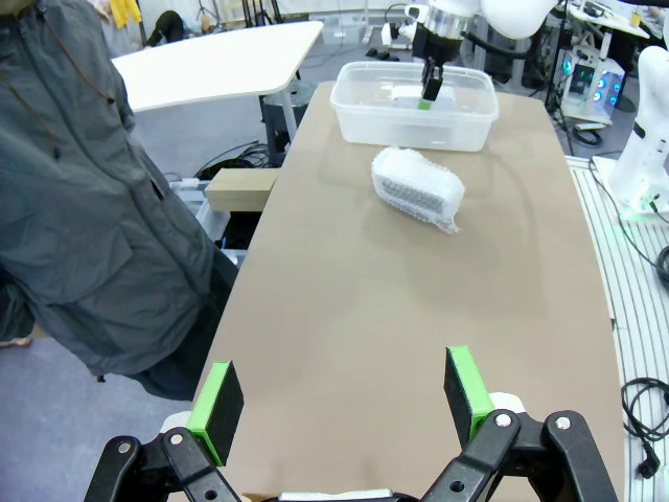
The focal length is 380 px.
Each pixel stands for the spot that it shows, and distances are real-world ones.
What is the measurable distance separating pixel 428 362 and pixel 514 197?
363 millimetres

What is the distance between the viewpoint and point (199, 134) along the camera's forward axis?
252.2 cm

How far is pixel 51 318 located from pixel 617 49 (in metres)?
3.454

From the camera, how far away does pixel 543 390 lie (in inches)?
17.18

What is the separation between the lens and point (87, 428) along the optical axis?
1293mm

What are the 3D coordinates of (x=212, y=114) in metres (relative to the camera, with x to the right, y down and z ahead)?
(-0.960, -1.096, 2.678)

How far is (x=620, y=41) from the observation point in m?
1.961

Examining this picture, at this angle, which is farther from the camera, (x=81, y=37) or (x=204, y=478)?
(x=81, y=37)

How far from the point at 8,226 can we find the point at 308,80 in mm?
2863

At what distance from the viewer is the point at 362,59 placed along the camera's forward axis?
299.3 cm

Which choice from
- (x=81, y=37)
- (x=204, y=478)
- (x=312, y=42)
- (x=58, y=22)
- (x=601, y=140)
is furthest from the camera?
(x=601, y=140)

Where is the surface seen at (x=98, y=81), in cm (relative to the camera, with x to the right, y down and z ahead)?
(-33.2, -24.5, 41.4)

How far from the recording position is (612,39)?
1.979 m

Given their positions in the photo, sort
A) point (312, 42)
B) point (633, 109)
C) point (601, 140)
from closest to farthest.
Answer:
point (312, 42)
point (601, 140)
point (633, 109)

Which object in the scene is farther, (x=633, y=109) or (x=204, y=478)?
(x=633, y=109)

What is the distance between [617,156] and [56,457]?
11.765 feet

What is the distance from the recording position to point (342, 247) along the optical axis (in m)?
0.609

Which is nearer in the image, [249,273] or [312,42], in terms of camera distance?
[249,273]

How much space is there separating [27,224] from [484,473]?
1.654 feet

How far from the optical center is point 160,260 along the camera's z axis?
0.566 meters

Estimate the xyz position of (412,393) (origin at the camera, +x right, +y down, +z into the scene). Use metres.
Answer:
(0.095, 0.174, 0.458)

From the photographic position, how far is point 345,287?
22.18 inches

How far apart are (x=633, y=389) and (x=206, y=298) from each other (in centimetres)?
83.4
